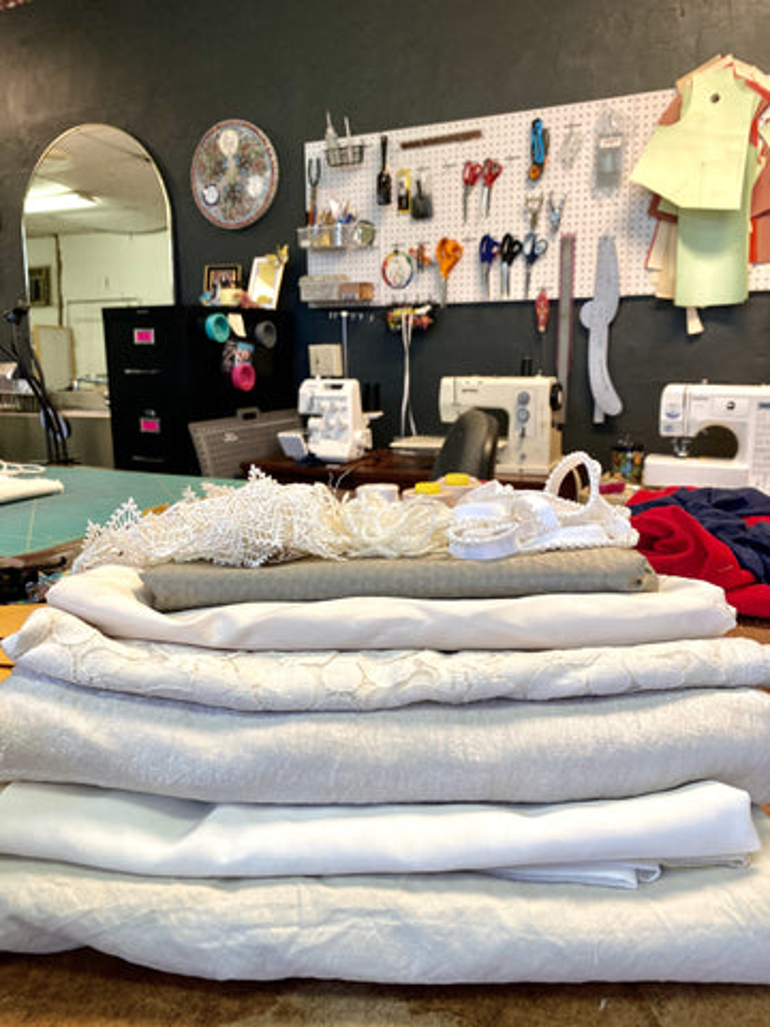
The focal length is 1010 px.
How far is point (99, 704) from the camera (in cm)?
87.7
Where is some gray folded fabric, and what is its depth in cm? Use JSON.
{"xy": [403, 578], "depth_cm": 90.4}
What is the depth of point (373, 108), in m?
3.02
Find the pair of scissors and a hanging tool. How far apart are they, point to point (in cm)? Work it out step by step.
Pair of scissors: pixel (448, 264), depth ≈ 295.7 cm
Hanging tool: pixel (599, 328), depth ≈ 278.7 cm
Gap in the image plane ≈ 46.1 cm
Depth gap = 295.7 - 278.7 = 17.0 cm
Distance = √(gap in the image plane² + depth gap²) = √(46.1² + 17.0²) = 49.1 cm
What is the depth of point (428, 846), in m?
0.85
